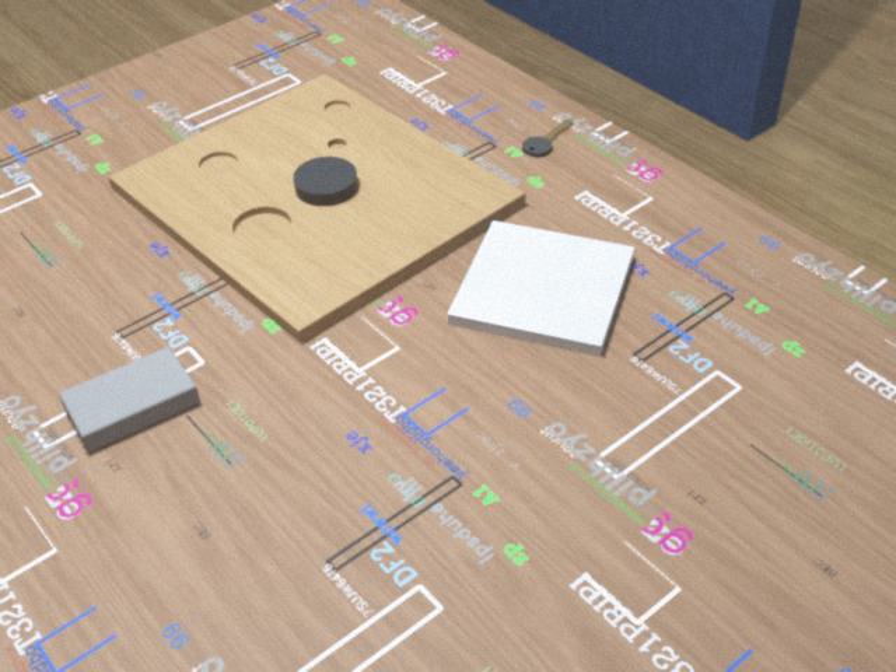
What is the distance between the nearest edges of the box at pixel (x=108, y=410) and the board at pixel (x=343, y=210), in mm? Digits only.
64
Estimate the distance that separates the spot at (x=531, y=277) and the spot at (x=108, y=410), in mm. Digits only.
264
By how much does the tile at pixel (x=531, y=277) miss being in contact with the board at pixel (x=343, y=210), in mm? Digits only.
5
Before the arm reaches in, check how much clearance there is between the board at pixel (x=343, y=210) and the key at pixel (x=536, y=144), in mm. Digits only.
44
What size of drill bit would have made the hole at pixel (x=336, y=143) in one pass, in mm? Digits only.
14
